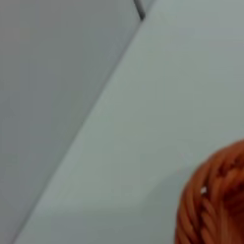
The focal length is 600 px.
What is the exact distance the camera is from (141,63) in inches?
17.08

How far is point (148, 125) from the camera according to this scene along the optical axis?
413 millimetres

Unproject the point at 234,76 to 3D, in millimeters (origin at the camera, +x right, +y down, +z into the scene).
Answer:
(76, -31, 414)

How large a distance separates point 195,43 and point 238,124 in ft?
0.232

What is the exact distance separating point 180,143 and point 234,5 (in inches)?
4.44

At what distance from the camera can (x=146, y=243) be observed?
1.245ft

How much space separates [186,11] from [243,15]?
41mm

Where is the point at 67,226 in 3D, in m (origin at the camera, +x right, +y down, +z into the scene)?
(-0.036, 0.070, 0.395)

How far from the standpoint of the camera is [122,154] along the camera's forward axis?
0.408 metres

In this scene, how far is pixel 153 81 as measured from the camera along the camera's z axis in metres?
0.426

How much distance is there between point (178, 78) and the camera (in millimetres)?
423

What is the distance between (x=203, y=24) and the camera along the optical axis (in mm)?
438

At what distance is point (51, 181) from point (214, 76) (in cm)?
13.2

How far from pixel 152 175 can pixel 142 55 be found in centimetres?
9.3

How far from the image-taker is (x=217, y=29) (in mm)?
433

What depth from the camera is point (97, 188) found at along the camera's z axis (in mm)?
402

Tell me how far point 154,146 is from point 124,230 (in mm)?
61

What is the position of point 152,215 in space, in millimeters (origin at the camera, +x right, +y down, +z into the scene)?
(19, 60, 386)
